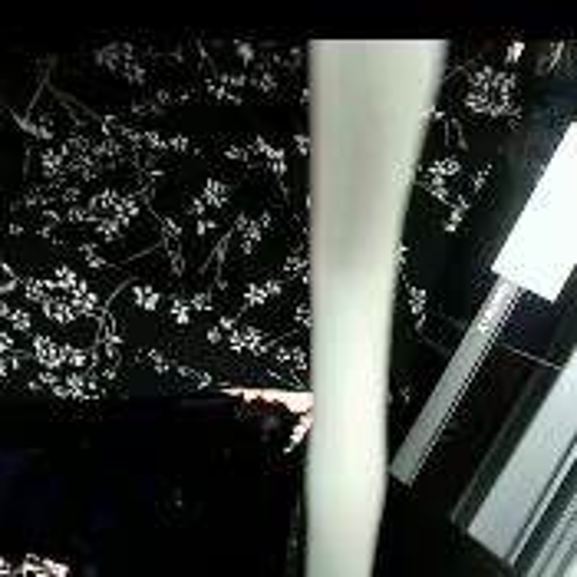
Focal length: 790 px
Query: How far from the camera would you say point <390, 459> is in m?
Result: 0.339 m
Query: Is point <506, 364> further away from the camera than point <24, 344>? Yes or no?
Result: yes
Query: which is nearer, point <436, 377> or point <222, 281>
Result: point <222, 281>
Query: Estimate the camera's range to point <206, 328>. Report lengths in m.
Result: 0.284 m
Query: How much is the distance from point <440, 321> to point <206, 328> in m?
Result: 0.106 m
